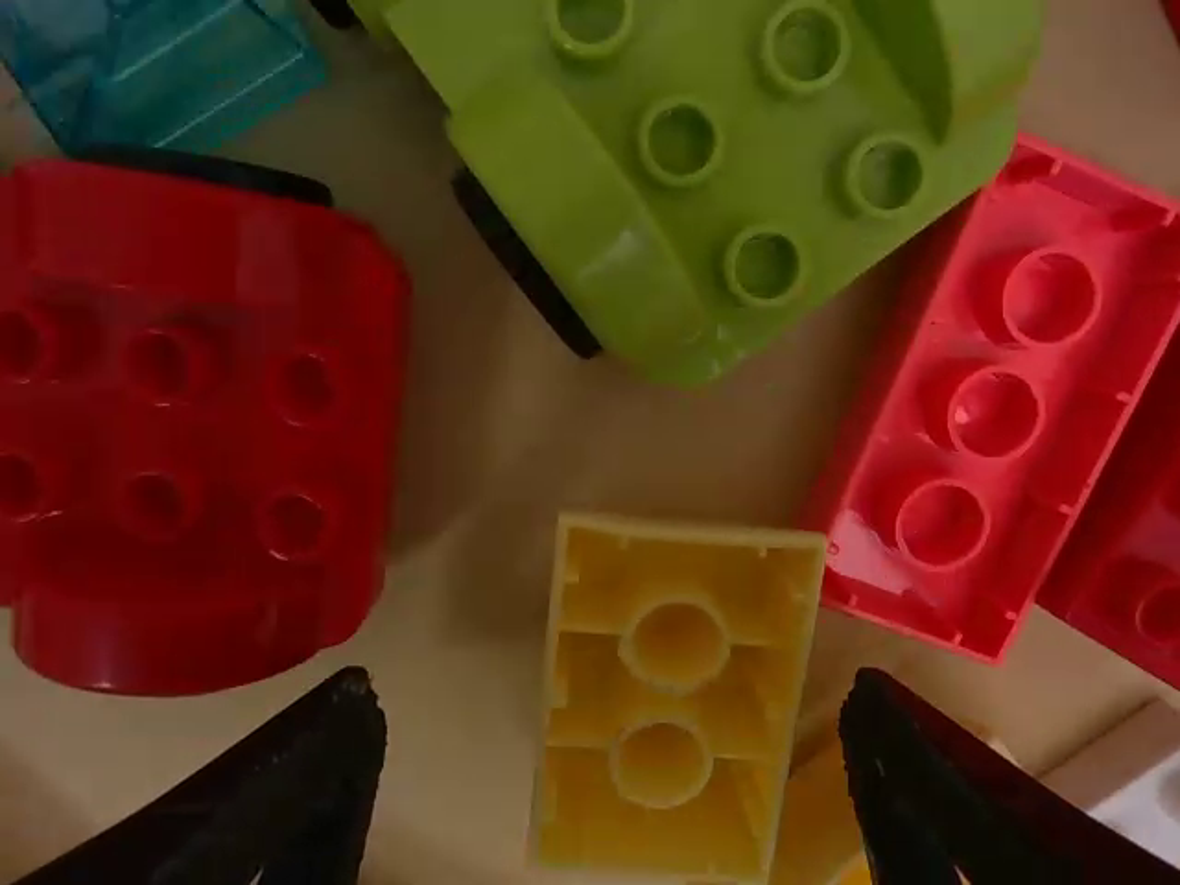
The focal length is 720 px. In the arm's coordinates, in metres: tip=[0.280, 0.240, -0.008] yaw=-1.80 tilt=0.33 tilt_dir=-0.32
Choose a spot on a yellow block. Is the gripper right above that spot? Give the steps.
Yellow block: pixel (673, 649)
Going straight down, the gripper lands at: (609, 710)
Gap right in the picture ~ 0.008 m
Gap up in the picture ~ 0.009 m
Picture right, in the arm's axes = (cos(yaw), sin(yaw)) = (cos(-1.80), sin(-1.80)) = (-0.227, -0.974)
Picture up, in the arm's axes = (-sin(yaw), cos(yaw)) = (0.974, -0.227)
Move = gap right * picture right + gap up * picture up = 0.008 * (-0.227, -0.974) + 0.009 * (0.974, -0.227) = (0.007, -0.010) m
Goal = tip + move = (0.280, 0.240) + (0.007, -0.010) = (0.287, 0.230) m
Distance to move = sqrt(0.007**2 + (-0.010)**2) = 0.012 m
Lined up (within 0.02 m)? 0.012 < 0.02, so yes
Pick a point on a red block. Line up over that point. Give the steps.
Red block: pixel (994, 406)
Going straight down, the gripper lands at: (609, 710)
Gap right in the picture ~ 0.054 m
Gap up in the picture ~ 0.039 m
Picture right, in the arm's axes = (cos(yaw), sin(yaw)) = (cos(-1.80), sin(-1.80)) = (-0.227, -0.974)
Picture up, in the arm's axes = (-sin(yaw), cos(yaw)) = (0.974, -0.227)
Move = gap right * picture right + gap up * picture up = 0.054 * (-0.227, -0.974) + 0.039 * (0.974, -0.227) = (0.026, -0.061) m
Goal = tip + move = (0.280, 0.240) + (0.026, -0.061) = (0.306, 0.179) m
Distance to move = sqrt(0.026**2 + (-0.061)**2) = 0.066 m
Lined up already (within 0.02 m)? 0.066 >= 0.02, so no
